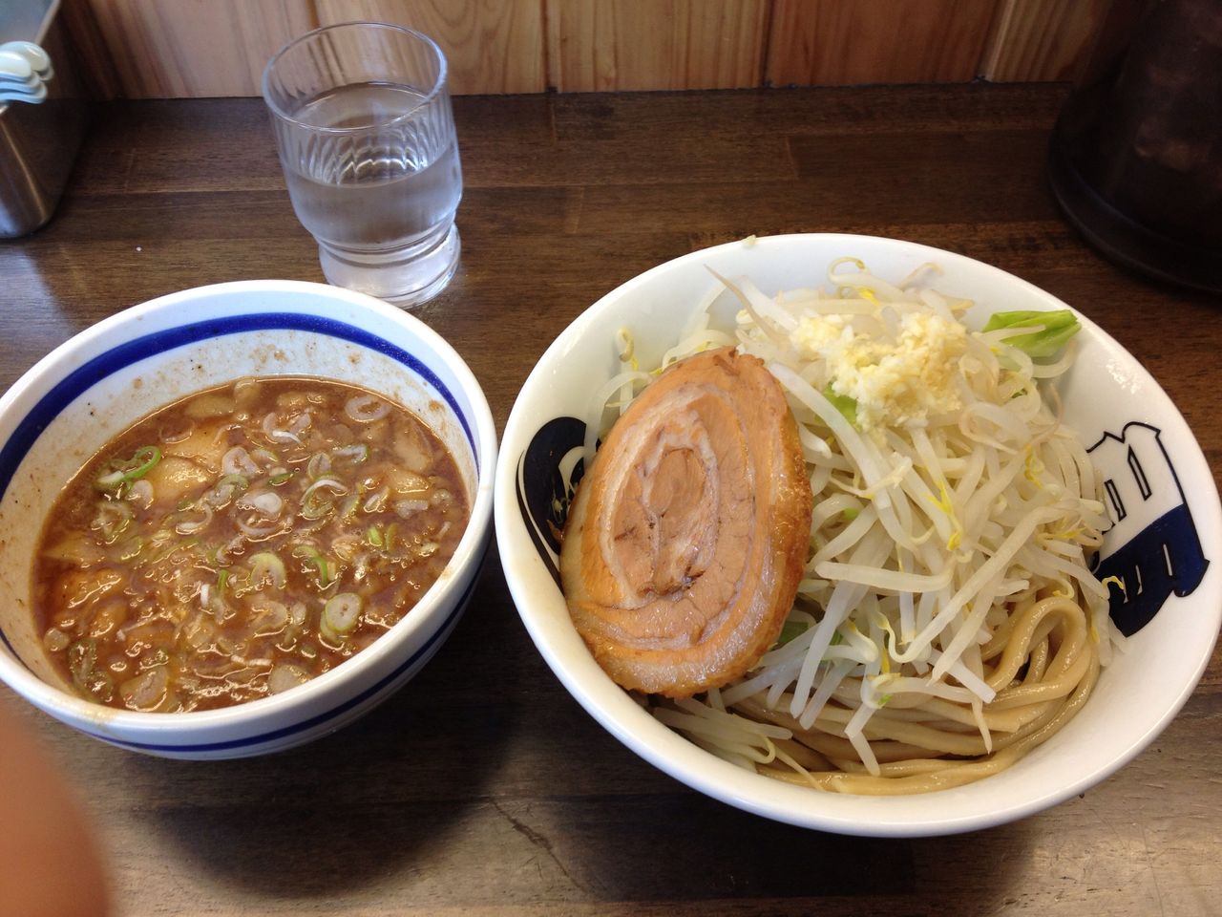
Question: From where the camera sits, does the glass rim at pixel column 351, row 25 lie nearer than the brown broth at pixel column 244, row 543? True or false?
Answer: false

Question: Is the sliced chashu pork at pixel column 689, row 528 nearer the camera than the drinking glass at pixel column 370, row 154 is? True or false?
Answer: true

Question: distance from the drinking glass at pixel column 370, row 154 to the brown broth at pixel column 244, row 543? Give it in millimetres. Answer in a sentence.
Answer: The brown broth at pixel column 244, row 543 lies at a distance from the drinking glass at pixel column 370, row 154 of about 183 mm.

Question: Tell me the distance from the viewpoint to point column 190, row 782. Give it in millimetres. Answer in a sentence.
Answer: The camera sees point column 190, row 782 at a depth of 380 mm.

